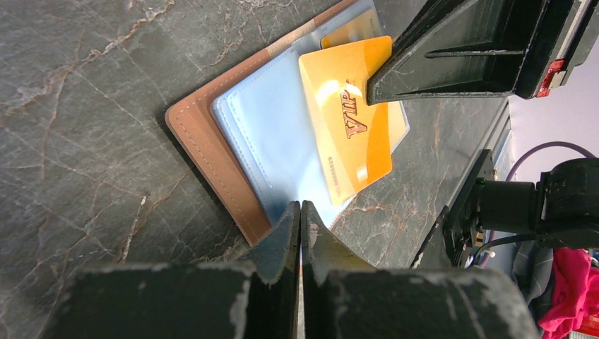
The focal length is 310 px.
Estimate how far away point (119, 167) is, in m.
0.101
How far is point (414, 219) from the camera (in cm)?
27.2
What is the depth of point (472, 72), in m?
0.174
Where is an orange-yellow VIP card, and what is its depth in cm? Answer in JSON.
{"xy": [350, 123], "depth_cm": 17.2}
